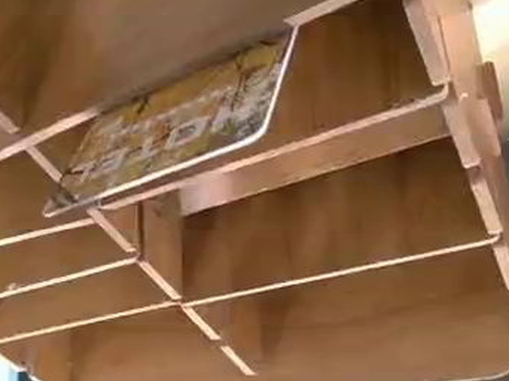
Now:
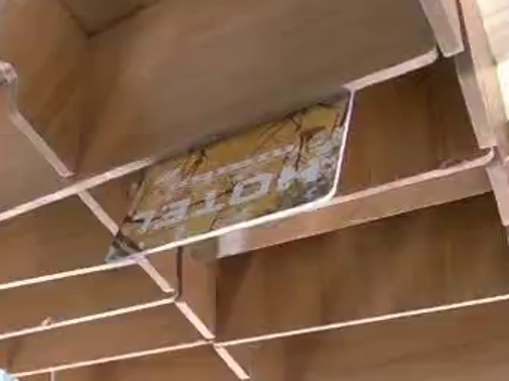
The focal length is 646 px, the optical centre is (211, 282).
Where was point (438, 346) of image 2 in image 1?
[413, 300]
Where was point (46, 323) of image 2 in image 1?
[12, 288]
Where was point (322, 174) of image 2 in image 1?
[255, 112]
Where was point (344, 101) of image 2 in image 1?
[286, 38]
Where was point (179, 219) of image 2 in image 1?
[115, 167]
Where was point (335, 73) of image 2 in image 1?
[276, 8]
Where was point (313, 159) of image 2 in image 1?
[248, 98]
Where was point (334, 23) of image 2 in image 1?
out of view
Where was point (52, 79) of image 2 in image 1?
out of view
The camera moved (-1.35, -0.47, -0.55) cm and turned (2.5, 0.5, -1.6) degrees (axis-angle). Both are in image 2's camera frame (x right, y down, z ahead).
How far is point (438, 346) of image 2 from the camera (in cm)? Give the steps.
Match in image 1: (413, 300)
Lens distortion: small
Corrected for the turn = (413, 300) rotated by (-2.5, -0.5, 1.6) degrees = (406, 334)
Disparity in x = 406 - 438 = -32 px
Pixels from centre = 406 - 211 = 195 px
Depth = (focal length * move right - pixels from centre * move ahead) / disparity = (646 * (-1.35) - 195 * (-0.55)) / (-32) = (-872.1 - (-107.25)) / (-32) = -764.85 / (-32) = 23.9 cm
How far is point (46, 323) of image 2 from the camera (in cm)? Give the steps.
Match in image 1: (12, 288)
Lens distortion: small
Corrected for the turn = (12, 288) rotated by (-2.5, -0.5, 1.6) degrees = (5, 311)
Disparity in x = 5 - 46 = -41 px
Pixels from centre = 5 - 211 = -206 px
Depth = (focal length * move right - pixels from centre * move ahead) / disparity = (646 * (-1.35) - (-206) * (-0.55)) / (-41) = (-872.1 - 113.3) / (-41) = -985.4 / (-41) = 24.0 cm
